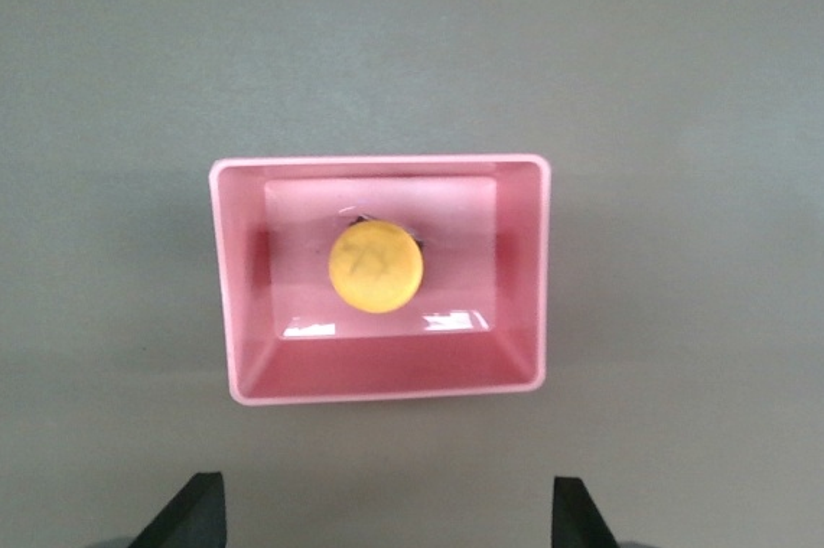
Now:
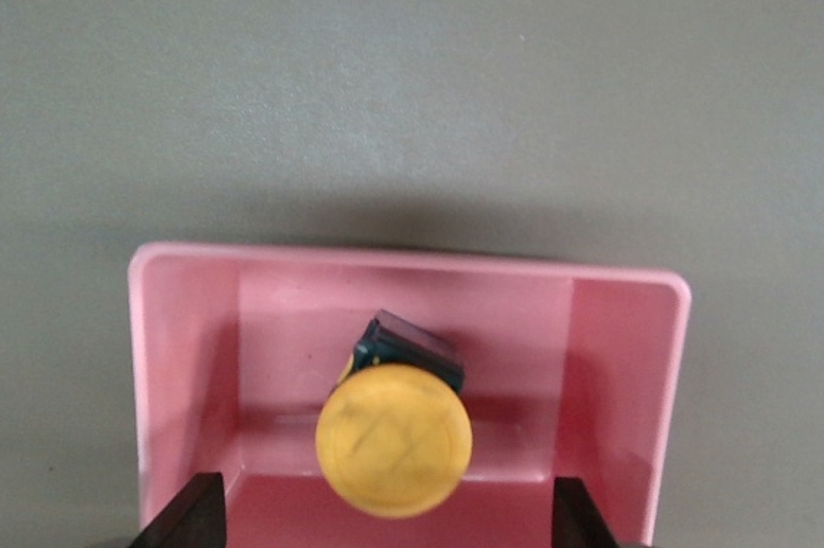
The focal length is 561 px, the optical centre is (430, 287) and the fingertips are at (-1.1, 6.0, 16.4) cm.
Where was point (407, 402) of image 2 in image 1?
[381, 239]
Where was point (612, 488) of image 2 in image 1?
[521, 323]
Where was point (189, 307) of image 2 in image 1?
[241, 209]
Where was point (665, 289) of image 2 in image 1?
[530, 164]
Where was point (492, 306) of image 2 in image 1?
[434, 201]
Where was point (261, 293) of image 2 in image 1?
[281, 208]
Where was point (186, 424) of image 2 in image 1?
[244, 290]
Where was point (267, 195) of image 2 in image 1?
[279, 141]
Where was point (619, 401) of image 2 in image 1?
[520, 257]
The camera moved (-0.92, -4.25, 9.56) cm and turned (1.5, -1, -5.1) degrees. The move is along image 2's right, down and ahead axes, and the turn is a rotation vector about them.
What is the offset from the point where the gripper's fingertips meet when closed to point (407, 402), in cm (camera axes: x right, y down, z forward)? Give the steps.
Match in image 1: (381, 239)
Lens distortion: small
Corrected for the turn = (381, 239) rotated by (-1.5, 1, 5.1) degrees = (395, 250)
Shift in y = 250 - 402 = -152 px
Pixels from centre = 250 - 287 = -37 px
Depth = (focal length × move down - pixels from centre × move ahead) / shift = (561 × (-4.25) - (-37) × 9.56) / (-152) = (-2384.25 - (-353.72)) / (-152) = -2030.53 / (-152) = 13.4 cm
Right of the camera = (x - centre x) × depth / focal length = (407 - 430) × 13.4 / 561 = -0.5 cm
Down from the camera = (y - centre y) × depth / focal length = (402 - 287) × 13.4 / 561 = 2.7 cm
From the fingertips = (right, down, depth) - fingertips = (-0.5, 2.7, 13.4) - (-1.1, 6.0, 16.4) = (0.6, -3.3, -3.0) cm
Between the fingers? no
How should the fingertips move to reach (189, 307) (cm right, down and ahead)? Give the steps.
Match in image 1: (241, 209)
Lens distortion: small
Corrected for the turn = (241, 209) rotated by (-1.5, 1, 5.1) degrees = (259, 208)
Shift in y = 208 - 307 = -99 px
Pixels from centre = 208 - 287 = -79 px
Depth = (focal length × move down - pixels from centre × move ahead) / shift = (561 × (-4.25) - (-79) × 9.56) / (-99) = (-2384.25 - (-755.24)) / (-99) = -1629.01 / (-99) = 16.5 cm
Right of the camera = (x - centre x) × depth / focal length = (189 - 430) × 16.5 / 561 = -7.1 cm
Down from the camera = (y - centre y) × depth / focal length = (307 - 287) × 16.5 / 561 = 0.6 cm
From the fingertips = (right, down, depth) - fingertips = (-7.1, 0.6, 16.5) - (-1.1, 6.0, 16.4) = (-6.0, -5.4, 0.1) cm
Between the fingers? no
